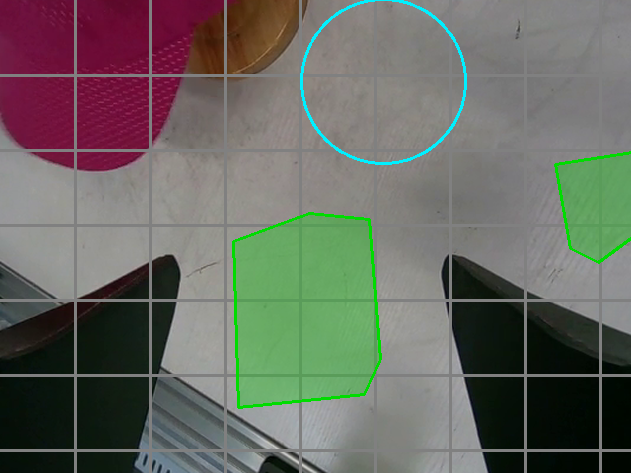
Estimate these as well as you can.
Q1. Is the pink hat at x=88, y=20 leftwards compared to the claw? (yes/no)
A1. yes

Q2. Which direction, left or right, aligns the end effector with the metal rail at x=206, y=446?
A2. Should be left.

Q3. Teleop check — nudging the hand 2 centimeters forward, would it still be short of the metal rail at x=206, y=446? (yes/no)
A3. yes

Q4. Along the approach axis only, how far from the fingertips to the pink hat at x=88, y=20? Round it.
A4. Estimated 16 centimeters.

